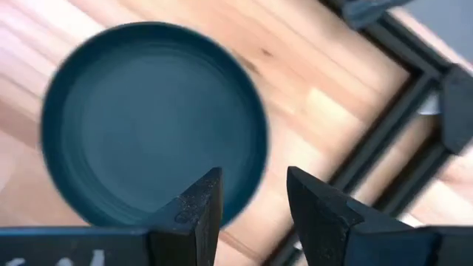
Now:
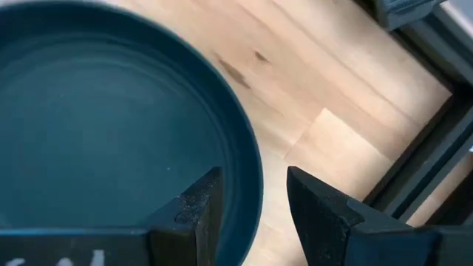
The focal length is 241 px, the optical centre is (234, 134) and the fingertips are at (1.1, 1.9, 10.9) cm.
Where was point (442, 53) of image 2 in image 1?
[395, 46]
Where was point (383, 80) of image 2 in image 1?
[356, 65]
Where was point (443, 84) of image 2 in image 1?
[402, 67]
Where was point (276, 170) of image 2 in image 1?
[280, 131]
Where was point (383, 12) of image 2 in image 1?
[347, 19]
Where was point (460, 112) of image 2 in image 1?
[411, 87]
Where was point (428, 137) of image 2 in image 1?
[392, 105]
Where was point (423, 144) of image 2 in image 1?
[388, 111]
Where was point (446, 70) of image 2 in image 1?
[402, 57]
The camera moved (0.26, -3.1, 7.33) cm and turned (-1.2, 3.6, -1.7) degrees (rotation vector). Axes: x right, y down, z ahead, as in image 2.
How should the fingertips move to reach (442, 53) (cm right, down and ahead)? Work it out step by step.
Same point in image 1: (395, 46)
Lens distortion: small
With the camera's turn undone = (395, 46) rotated by (1.2, -3.6, 1.7) degrees = (378, 48)
Shift in x = 378 − 442 = -64 px
Pixels from centre = 378 − 234 = 144 px
Depth = (focal length × move right − pixels from centre × move ahead) ÷ shift = (241 × 0.26 − 144 × 7.33) ÷ (-64) = (62.66 − 1055.52) ÷ (-64) = -992.86 ÷ (-64) = 15.5 cm
Right of the camera = (x − centre x) × depth ÷ focal length = (442 − 234) × 15.5 ÷ 241 = 13.4 cm
Down from the camera = (y − centre y) × depth ÷ focal length = (53 − 134) × 15.5 ÷ 241 = -5.2 cm
From the fingertips = (right, down, depth) − fingertips = (13.4, -5.2, 15.5) − (1.1, 1.9, 10.9) = (12.3, -7.1, 4.6) cm
Between the fingers? no
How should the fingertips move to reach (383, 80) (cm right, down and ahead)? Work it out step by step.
Same point in image 1: (356, 65)
Lens distortion: small
With the camera's turn undone = (356, 65) rotated by (1.2, -3.6, 1.7) degrees = (340, 65)
Shift in x = 340 − 383 = -43 px
Pixels from centre = 340 − 234 = 106 px
Depth = (focal length × move right − pixels from centre × move ahead) ÷ shift = (241 × 0.26 − 106 × 7.33) ÷ (-43) = (62.66 − 776.98) ÷ (-43) = -714.32 ÷ (-43) = 16.6 cm
Right of the camera ≈ 10.4 cm
Down from the camera ≈ -3.8 cm
From the fingertips = (right, down, depth) − fingertips = (10.4, -3.8, 16.6) − (1.1, 1.9, 10.9) = (9.3, -5.7, 5.7) cm
Between the fingers? no
